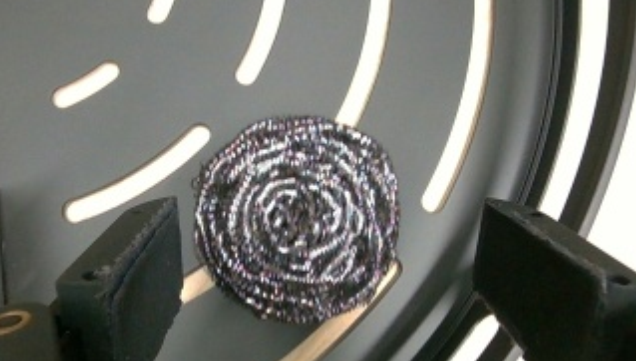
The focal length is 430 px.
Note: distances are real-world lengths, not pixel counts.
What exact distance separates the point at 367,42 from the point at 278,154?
0.248ft

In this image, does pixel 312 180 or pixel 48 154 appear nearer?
pixel 312 180

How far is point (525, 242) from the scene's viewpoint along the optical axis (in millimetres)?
86

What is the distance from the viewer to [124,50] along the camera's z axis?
0.515ft

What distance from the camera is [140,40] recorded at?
15.8 cm

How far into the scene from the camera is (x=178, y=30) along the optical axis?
0.161 metres

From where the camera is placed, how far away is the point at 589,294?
7.0 cm

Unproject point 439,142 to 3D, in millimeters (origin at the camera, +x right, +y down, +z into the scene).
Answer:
(44, -14, 162)

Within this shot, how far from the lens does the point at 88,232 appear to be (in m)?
0.142

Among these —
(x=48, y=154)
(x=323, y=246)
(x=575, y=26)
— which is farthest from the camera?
(x=575, y=26)

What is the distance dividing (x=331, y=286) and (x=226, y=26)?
4.22 inches

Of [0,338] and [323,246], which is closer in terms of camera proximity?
[0,338]

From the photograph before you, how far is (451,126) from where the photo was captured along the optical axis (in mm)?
164

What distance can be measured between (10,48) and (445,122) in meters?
0.162

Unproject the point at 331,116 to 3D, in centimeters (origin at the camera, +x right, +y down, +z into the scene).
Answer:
(0.5, -2.3, 16.0)

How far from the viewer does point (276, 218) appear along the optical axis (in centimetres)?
10.9

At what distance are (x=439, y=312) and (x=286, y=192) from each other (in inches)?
2.98

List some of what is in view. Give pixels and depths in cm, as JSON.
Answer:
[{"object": "round steel-wool scourer", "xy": [298, 218], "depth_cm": 10.9}]
